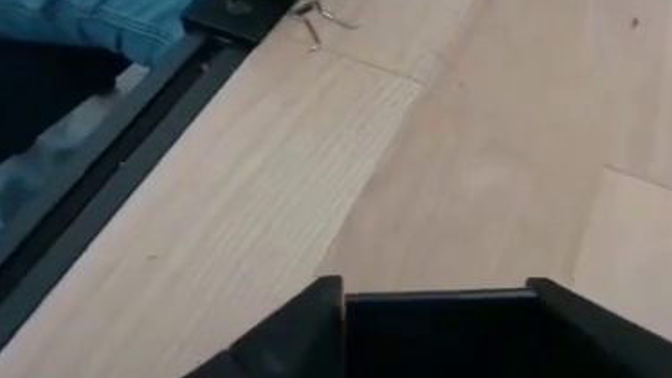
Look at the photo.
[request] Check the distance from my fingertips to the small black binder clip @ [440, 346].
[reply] 1.2 centimetres
